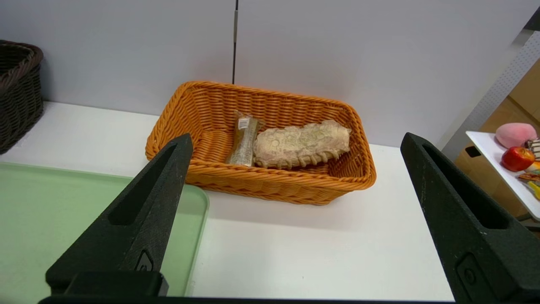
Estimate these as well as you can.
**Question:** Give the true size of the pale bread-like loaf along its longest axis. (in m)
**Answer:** 0.144

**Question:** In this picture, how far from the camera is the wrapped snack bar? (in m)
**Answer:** 0.414

